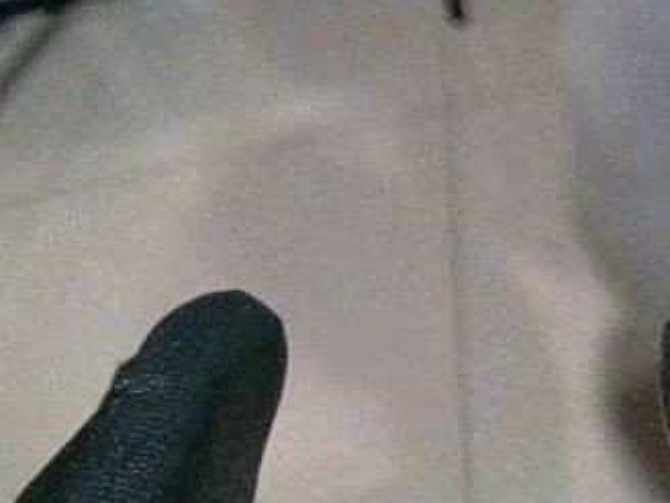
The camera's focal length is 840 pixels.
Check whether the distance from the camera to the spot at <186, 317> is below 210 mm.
yep
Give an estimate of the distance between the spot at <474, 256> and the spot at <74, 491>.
~805 mm
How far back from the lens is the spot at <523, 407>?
~710 mm
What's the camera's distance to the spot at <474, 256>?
~851 mm
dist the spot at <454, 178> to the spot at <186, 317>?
~868 mm
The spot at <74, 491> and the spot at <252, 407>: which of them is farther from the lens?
the spot at <252, 407>
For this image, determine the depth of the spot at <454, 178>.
~937 mm
